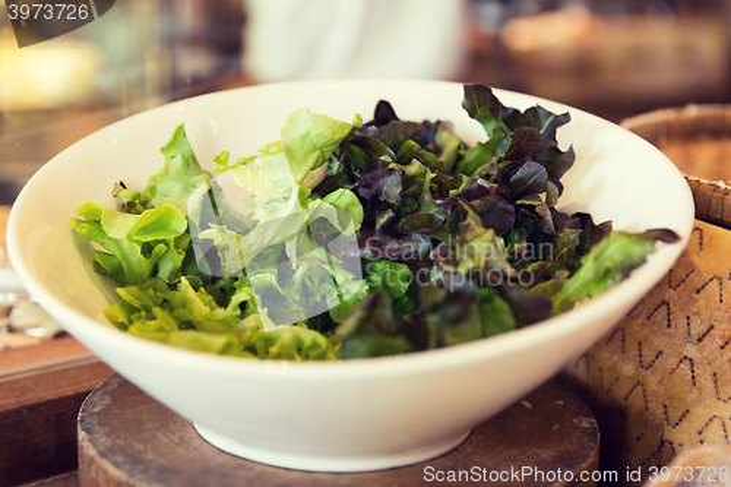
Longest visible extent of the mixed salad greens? Somewhere around 28.3cm.
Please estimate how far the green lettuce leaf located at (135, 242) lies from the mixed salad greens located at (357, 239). The distance is about 11.0cm.
